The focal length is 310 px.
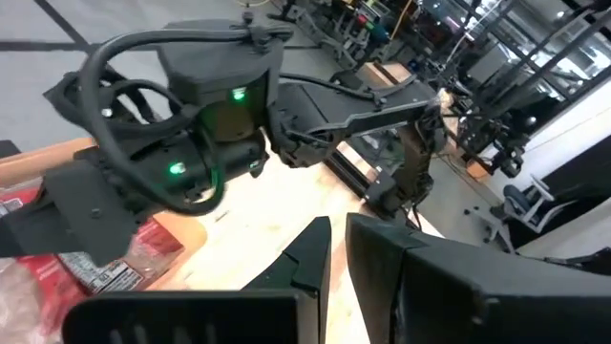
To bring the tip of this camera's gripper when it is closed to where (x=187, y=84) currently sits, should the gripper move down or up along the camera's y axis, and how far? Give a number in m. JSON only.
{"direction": "up", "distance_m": 0.074}

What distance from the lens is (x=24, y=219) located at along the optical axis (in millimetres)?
179

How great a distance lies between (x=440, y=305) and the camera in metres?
0.045

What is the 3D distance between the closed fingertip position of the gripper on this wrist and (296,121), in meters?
0.161

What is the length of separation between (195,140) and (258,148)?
0.161ft

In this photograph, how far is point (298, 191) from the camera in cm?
68.0

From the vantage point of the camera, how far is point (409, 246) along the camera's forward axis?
0.064m

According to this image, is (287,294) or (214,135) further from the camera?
(214,135)

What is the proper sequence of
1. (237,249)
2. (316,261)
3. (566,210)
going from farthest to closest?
(566,210)
(237,249)
(316,261)

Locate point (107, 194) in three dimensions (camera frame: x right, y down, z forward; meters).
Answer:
(-0.118, 0.011, 0.180)

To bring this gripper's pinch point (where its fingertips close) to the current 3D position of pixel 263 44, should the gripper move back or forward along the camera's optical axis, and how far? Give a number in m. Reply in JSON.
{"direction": "forward", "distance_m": 0.097}

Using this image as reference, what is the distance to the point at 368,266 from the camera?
0.259ft

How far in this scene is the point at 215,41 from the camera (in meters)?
0.199

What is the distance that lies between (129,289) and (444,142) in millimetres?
446

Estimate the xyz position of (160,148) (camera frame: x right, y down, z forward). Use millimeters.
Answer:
(-92, -17, 192)

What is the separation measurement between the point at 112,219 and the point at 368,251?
165 mm

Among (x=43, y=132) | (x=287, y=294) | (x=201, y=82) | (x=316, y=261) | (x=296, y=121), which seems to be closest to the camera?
(x=287, y=294)

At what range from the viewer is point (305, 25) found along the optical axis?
4622mm

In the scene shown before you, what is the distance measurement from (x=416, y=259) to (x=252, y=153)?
197 millimetres

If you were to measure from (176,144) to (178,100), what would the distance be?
0.095ft

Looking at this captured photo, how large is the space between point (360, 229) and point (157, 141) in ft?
0.510

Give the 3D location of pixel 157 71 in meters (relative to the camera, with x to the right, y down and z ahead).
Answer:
(-1.033, -0.716, 2.099)

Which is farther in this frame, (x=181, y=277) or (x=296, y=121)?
(x=181, y=277)

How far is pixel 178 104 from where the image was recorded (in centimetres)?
19.5

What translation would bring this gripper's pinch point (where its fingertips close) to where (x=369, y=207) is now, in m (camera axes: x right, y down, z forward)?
(0.152, 0.064, 0.703)

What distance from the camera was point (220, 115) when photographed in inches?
8.37

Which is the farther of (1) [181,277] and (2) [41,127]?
(2) [41,127]
